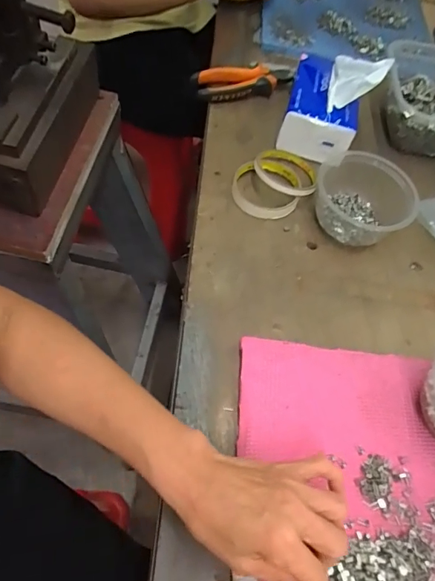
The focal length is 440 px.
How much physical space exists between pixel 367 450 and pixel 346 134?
370 millimetres

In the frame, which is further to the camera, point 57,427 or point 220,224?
point 57,427

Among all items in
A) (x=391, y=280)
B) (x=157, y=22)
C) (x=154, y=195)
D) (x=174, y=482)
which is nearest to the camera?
(x=174, y=482)

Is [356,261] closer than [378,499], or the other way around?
[378,499]

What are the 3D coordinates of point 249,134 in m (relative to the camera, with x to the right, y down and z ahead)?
(0.043, -0.213, 0.595)

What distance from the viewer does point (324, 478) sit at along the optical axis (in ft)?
1.090

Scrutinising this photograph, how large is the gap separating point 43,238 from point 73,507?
315 mm

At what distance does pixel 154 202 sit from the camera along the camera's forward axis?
124.1 cm

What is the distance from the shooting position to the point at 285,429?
39.2cm

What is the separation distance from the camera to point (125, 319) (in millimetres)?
1235

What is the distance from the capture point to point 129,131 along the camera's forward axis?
98.7 centimetres

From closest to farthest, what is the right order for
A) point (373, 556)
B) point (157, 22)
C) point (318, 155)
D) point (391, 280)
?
point (373, 556), point (391, 280), point (318, 155), point (157, 22)

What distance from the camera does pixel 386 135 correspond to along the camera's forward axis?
2.030 ft

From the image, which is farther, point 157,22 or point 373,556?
point 157,22

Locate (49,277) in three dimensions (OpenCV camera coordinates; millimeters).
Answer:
(-212, -16, 550)

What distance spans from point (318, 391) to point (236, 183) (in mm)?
270

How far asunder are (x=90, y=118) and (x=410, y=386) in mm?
517

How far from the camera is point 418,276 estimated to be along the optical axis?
0.514 m

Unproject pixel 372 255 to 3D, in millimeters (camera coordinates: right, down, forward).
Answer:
(183, -41, 517)

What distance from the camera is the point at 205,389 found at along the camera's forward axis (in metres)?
0.412

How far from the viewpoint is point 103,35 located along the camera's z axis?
81.1cm

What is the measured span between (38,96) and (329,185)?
0.356 metres

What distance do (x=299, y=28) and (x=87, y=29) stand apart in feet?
1.275
